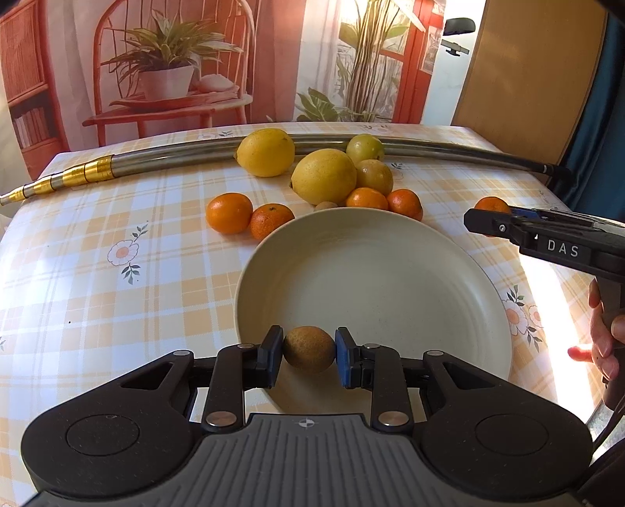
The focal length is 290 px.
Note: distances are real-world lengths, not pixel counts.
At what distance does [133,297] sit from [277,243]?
120 millimetres

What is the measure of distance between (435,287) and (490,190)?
0.862 feet

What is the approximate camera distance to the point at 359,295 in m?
0.21

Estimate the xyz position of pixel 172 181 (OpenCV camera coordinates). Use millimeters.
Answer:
(-153, -94, 298)

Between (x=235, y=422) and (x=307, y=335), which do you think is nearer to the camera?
(x=235, y=422)

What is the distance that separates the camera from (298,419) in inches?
2.39

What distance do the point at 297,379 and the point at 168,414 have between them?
0.354 ft

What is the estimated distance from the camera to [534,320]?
0.22 m

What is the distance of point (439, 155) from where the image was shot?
39.8 cm

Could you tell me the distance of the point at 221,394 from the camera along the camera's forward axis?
70 millimetres

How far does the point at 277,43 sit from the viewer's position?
0.55 metres

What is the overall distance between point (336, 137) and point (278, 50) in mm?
434

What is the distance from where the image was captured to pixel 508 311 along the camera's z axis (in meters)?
0.22

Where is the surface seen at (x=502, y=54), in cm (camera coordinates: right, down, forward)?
(46.8, -50.0, 43.9)

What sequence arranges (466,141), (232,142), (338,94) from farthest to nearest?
(338,94)
(466,141)
(232,142)

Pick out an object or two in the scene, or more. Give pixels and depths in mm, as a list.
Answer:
- checked cloth (98, 281): 198 mm
- brown kiwi (309, 348): 134 mm
- long metal pole (188, 158): 311 mm
- bowl (484, 281): 208 mm

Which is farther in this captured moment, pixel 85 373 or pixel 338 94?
pixel 338 94

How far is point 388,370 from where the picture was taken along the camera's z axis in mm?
85
